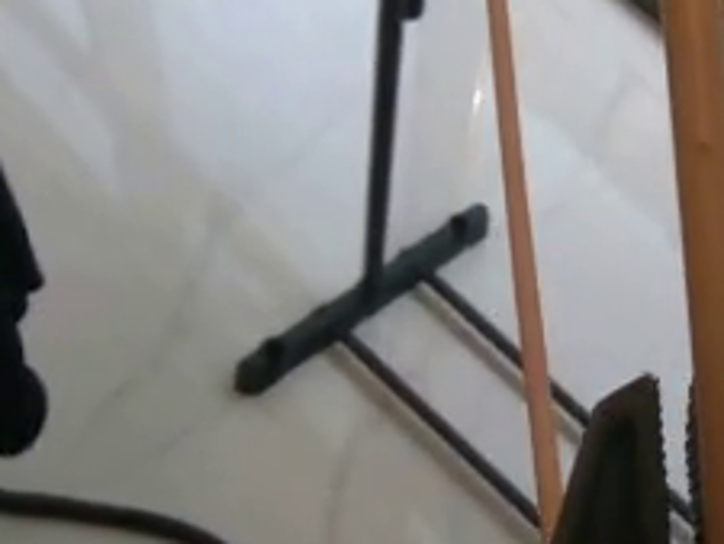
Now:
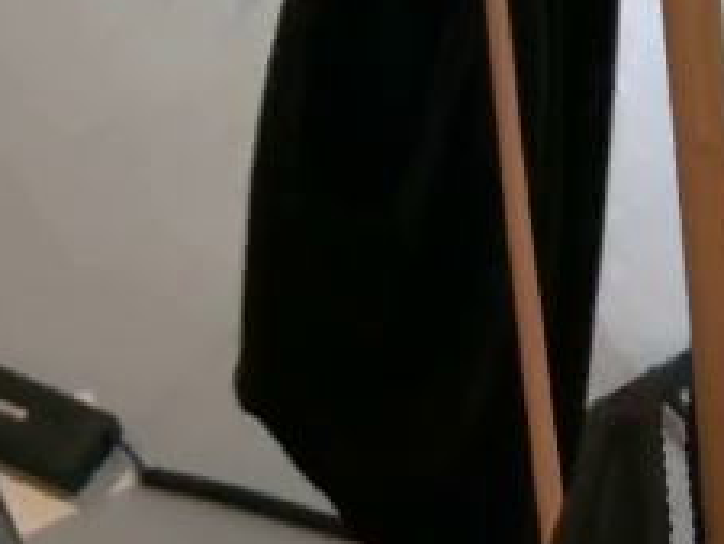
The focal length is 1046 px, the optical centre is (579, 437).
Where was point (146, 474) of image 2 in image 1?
out of view
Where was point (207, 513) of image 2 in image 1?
out of view
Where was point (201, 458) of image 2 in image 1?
out of view
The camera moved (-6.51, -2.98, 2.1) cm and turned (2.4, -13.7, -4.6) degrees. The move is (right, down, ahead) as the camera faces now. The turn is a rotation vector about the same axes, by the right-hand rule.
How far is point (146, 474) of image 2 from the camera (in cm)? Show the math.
In image 1: out of view, so can't triangulate
Depth: about 104.5 cm
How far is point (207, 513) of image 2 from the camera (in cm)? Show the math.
In image 1: out of view, so can't triangulate
Depth: about 103.1 cm
